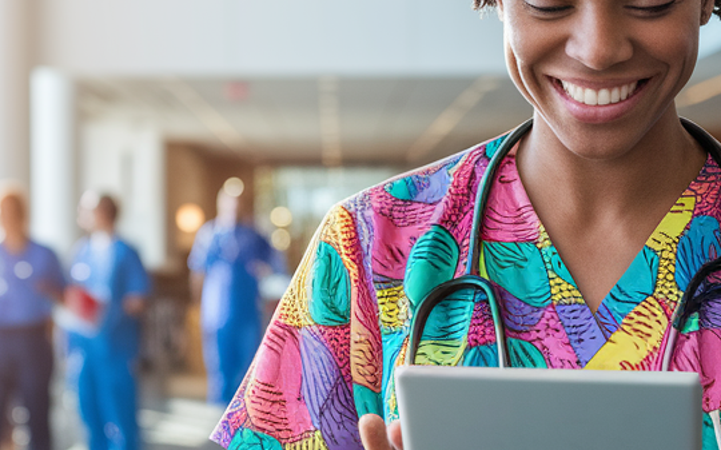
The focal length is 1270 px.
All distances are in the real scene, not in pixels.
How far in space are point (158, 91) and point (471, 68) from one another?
12.1ft

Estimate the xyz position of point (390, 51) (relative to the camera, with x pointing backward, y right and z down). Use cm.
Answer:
(-1188, 28, -162)

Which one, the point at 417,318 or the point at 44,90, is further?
the point at 44,90

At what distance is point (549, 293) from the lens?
1.08 meters

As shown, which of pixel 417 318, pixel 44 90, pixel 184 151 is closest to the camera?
pixel 417 318

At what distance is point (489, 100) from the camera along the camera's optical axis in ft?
49.1

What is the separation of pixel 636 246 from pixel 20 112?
10.4 m

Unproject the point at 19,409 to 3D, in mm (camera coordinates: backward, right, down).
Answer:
(-8411, -2274, 1227)

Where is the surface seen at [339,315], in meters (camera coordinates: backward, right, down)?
(-1.13, -0.02, 0.08)

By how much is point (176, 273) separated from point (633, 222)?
1529 centimetres

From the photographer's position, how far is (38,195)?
470 inches

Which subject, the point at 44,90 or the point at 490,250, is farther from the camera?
the point at 44,90

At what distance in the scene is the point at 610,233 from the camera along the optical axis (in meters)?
1.11

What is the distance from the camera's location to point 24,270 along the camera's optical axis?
636 centimetres

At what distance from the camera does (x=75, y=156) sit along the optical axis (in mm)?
12280

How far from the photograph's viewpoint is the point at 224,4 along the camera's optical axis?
1175 centimetres

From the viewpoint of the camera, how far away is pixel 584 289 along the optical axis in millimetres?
1089

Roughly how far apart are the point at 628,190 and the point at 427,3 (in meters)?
10.9

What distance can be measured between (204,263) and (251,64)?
2.56 meters

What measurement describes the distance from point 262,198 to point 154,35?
66.9 feet

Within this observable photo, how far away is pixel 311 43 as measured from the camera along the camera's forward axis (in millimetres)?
11862

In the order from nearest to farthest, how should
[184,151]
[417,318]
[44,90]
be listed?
[417,318], [44,90], [184,151]
